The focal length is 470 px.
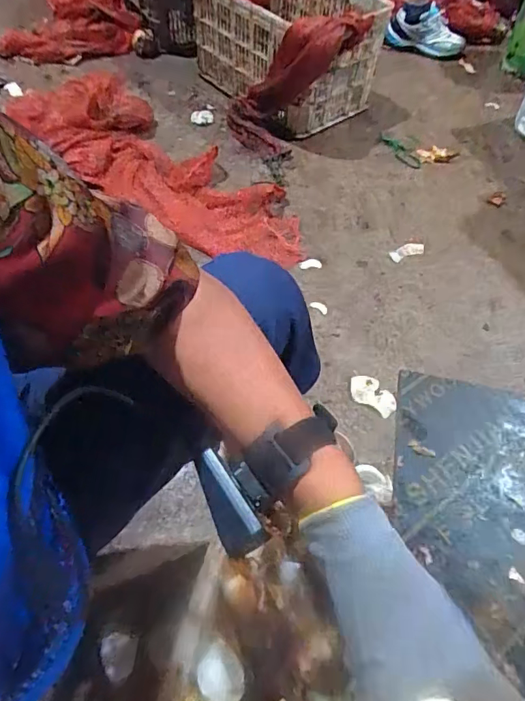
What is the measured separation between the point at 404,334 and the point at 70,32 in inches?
59.46

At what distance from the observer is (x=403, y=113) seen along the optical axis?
140.1cm

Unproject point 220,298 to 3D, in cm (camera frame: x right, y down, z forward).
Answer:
(-3.0, -3.8, 33.5)

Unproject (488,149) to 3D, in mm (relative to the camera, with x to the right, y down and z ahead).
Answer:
(640, -568, 1283)

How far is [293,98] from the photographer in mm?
1243

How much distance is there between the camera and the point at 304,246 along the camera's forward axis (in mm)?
1071

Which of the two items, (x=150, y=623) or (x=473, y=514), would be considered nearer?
(x=473, y=514)

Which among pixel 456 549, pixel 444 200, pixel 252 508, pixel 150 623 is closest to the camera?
pixel 252 508

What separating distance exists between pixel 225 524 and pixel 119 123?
1246mm

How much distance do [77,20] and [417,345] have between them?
1.528 m

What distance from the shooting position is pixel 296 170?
121.7 cm

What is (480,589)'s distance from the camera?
0.459m

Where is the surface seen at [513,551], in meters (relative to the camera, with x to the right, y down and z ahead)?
(0.257, 0.206, 0.476)

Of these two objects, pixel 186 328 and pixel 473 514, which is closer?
pixel 186 328

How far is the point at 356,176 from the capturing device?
1.225 meters

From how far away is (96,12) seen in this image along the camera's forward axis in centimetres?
155.5

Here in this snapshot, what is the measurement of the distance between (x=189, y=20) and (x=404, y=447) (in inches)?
61.16

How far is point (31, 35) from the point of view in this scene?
1569 mm

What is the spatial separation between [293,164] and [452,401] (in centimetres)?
88.4

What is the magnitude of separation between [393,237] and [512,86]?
2.710ft

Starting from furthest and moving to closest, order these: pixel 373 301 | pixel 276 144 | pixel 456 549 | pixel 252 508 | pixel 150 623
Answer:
pixel 276 144 > pixel 373 301 > pixel 150 623 > pixel 456 549 > pixel 252 508

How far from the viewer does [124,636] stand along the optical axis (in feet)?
2.163

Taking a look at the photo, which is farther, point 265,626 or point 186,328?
point 265,626
